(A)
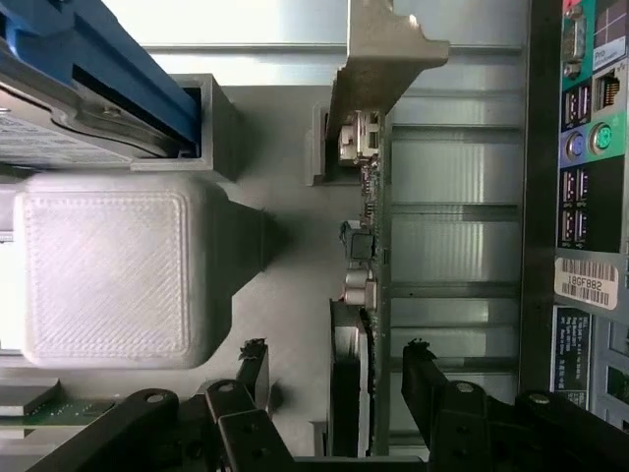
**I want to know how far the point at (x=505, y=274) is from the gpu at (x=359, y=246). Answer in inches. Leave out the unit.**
4.5

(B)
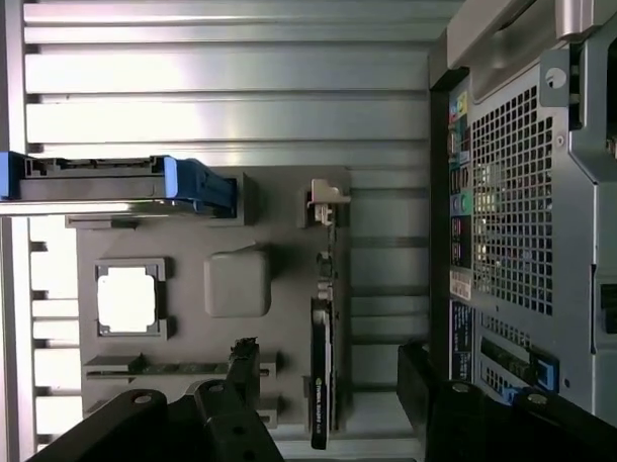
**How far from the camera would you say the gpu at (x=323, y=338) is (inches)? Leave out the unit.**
9.5

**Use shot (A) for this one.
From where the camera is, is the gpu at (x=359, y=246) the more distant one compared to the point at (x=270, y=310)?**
No

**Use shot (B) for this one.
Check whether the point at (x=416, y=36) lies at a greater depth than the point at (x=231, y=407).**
Yes

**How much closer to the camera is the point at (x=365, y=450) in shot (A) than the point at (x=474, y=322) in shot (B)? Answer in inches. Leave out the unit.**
7.4

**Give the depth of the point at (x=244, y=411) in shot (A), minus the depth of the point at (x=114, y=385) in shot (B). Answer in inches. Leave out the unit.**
-8.8

